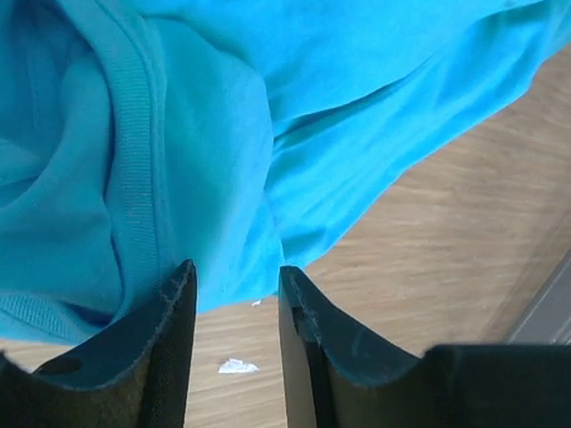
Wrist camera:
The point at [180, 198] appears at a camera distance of 14.9 centimetres.
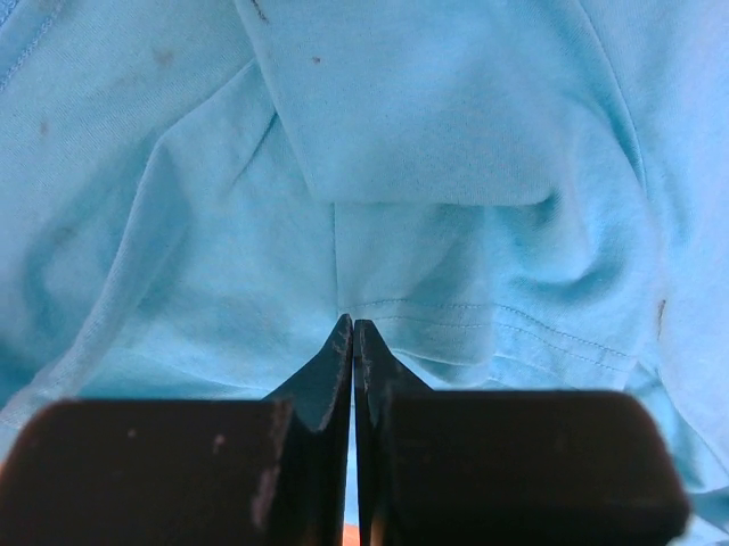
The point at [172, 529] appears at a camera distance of 2.8 centimetres.
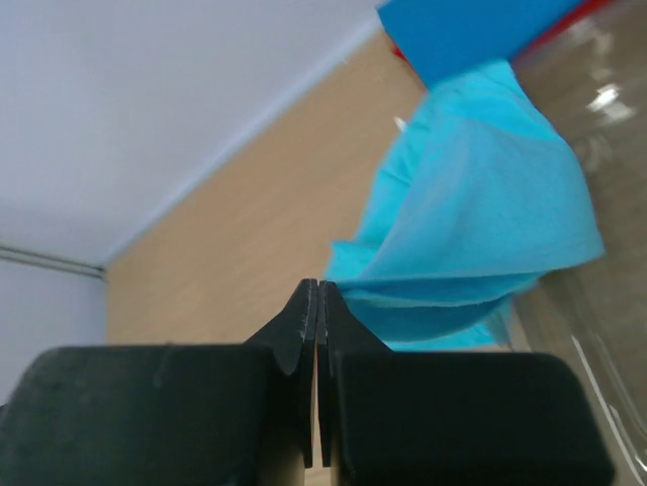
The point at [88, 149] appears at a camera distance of 72.4 centimetres.
